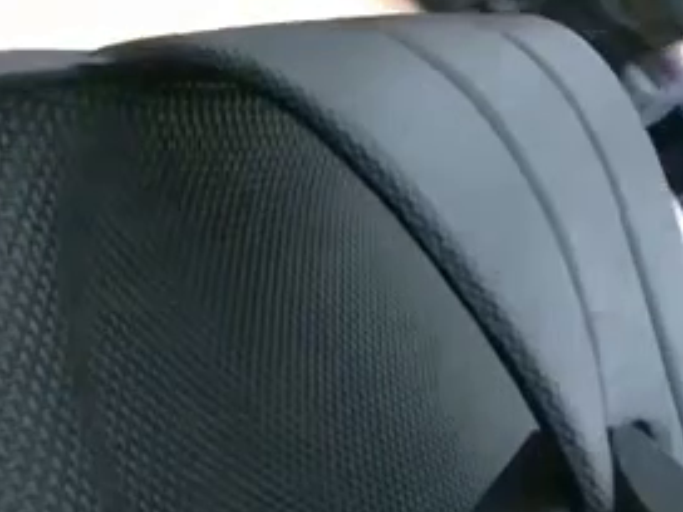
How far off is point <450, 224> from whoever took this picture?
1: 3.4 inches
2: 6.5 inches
1: 3.4 inches
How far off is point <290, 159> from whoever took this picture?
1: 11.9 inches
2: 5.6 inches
2: 5.6 inches
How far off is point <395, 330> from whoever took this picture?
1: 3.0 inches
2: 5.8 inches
2: 5.8 inches
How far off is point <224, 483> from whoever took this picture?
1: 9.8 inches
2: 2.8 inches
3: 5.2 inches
3: 5.2 inches
